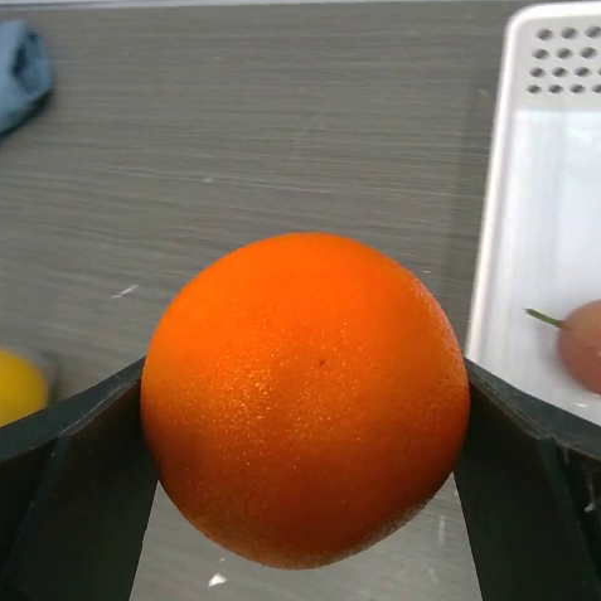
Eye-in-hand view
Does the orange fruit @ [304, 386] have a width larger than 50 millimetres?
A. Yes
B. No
A
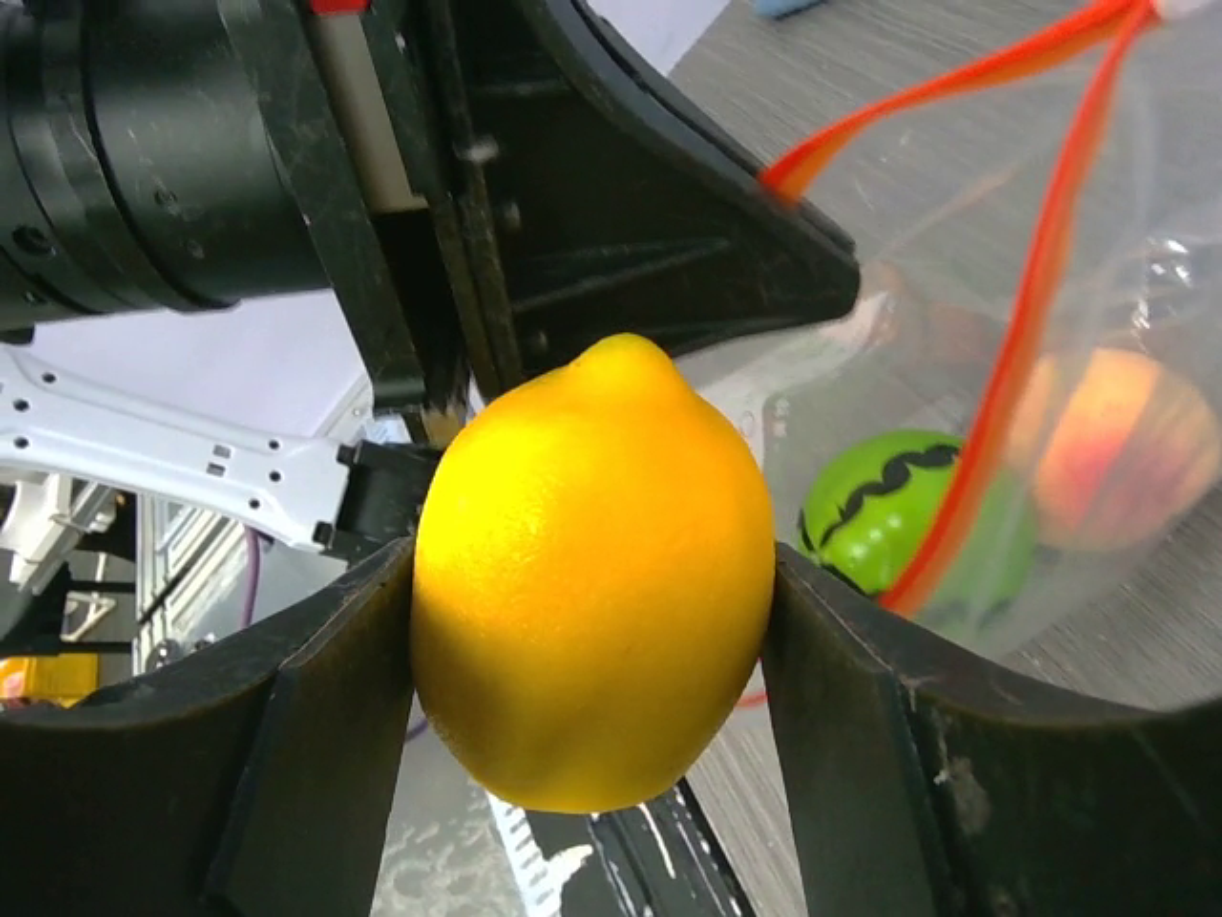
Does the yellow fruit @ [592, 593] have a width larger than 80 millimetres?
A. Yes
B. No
B
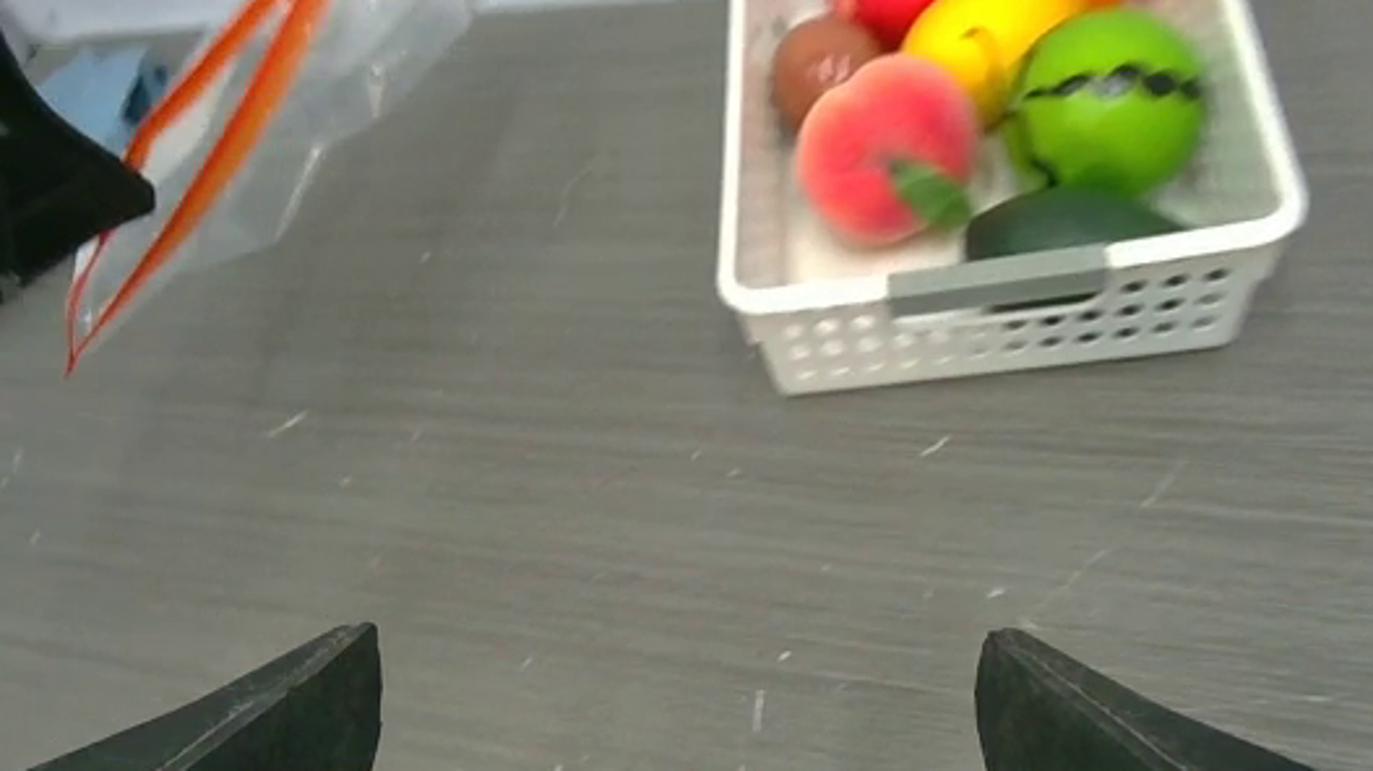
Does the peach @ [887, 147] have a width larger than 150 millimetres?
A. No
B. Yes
A
